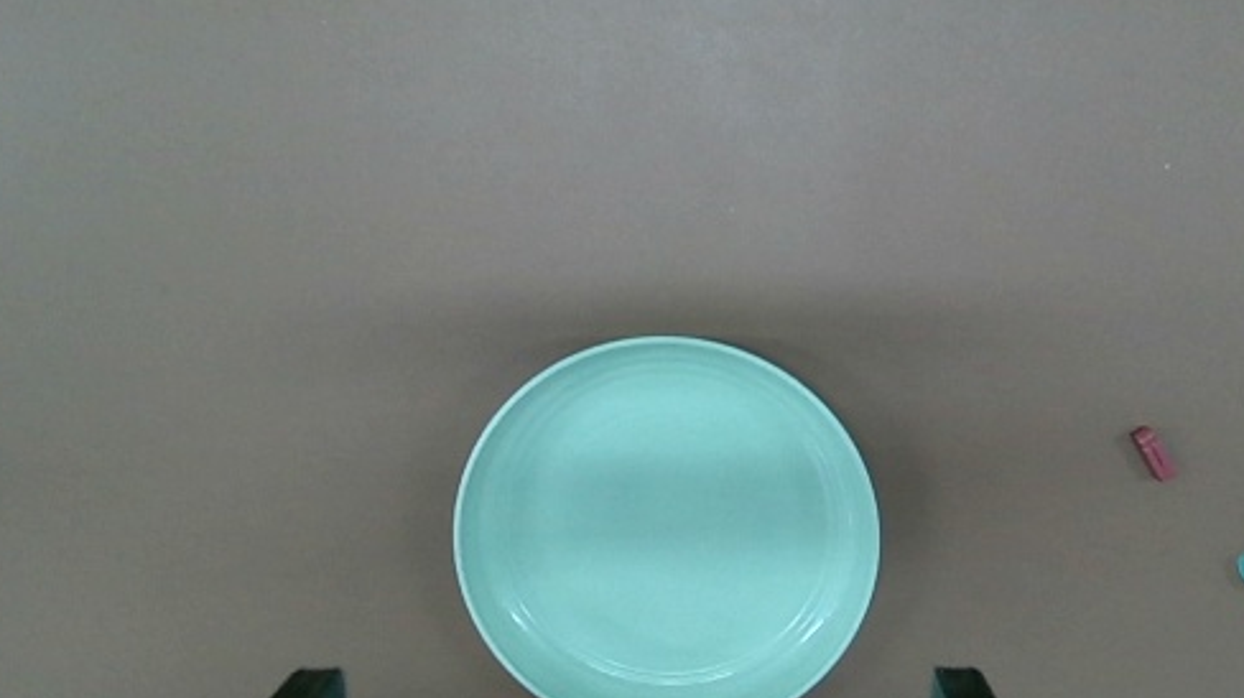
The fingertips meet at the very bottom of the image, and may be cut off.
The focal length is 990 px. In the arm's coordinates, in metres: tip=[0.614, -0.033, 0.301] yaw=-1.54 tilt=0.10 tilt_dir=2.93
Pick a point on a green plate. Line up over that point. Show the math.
Green plate: at (664, 533)
Going straight down, the gripper lands at: (697, 327)
Error right in the image ≈ -0.019 m
Error up in the image ≈ -0.100 m
Image right, in the arm's axes = (cos(yaw), sin(yaw)) = (cos(-1.54), sin(-1.54)) = (0.031, -1.000)
Image up, in the arm's axes = (-sin(yaw), cos(yaw)) = (1.000, 0.031)
Move = error right × image right + error up × image up = -0.019 × (0.031, -1.000) + (-0.100) × (1.000, 0.031) = (-0.101, 0.016) m
New position = tip + move = (0.614, -0.033) + (-0.101, 0.016) = (0.513, -0.017) m
Length of the move = √((-0.101)² + 0.016²) = 0.102 m
Lined up before the move (within 0.02 m)? 0.102 ≥ 0.02, so no
